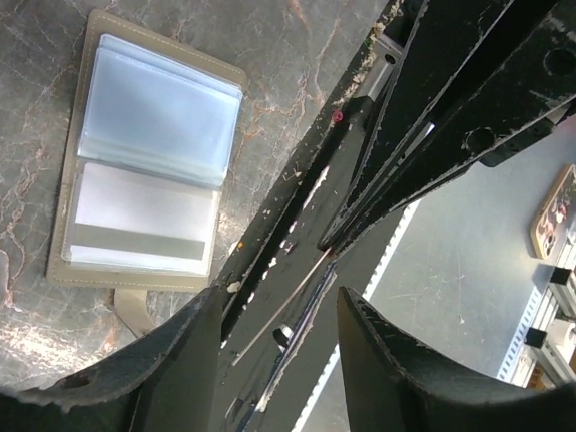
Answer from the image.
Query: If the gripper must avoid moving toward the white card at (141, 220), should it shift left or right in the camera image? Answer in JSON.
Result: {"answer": "right"}
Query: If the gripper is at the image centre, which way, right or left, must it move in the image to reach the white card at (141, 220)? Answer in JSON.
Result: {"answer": "left"}
